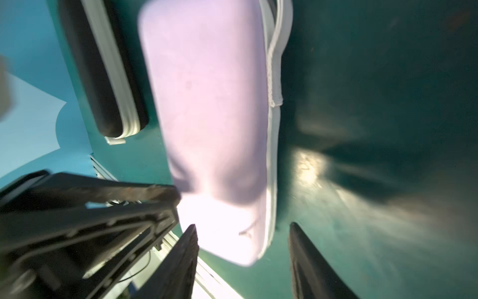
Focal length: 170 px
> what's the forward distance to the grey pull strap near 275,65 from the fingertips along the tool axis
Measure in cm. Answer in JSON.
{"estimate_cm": 4.3}
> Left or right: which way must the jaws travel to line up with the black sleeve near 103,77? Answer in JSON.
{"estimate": "left"}
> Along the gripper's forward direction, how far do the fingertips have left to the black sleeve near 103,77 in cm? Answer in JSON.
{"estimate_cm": 15.0}
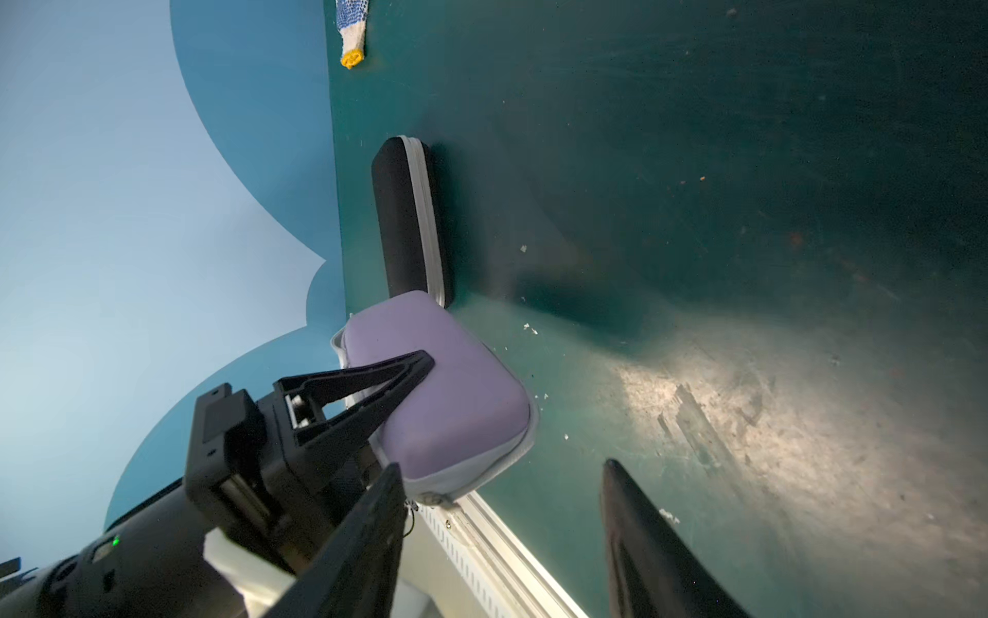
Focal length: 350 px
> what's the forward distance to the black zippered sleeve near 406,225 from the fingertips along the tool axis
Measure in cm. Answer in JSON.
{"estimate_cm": 27.3}
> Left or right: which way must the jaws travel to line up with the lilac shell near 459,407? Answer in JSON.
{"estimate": "left"}
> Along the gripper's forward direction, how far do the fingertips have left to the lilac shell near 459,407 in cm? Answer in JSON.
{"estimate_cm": 6.7}
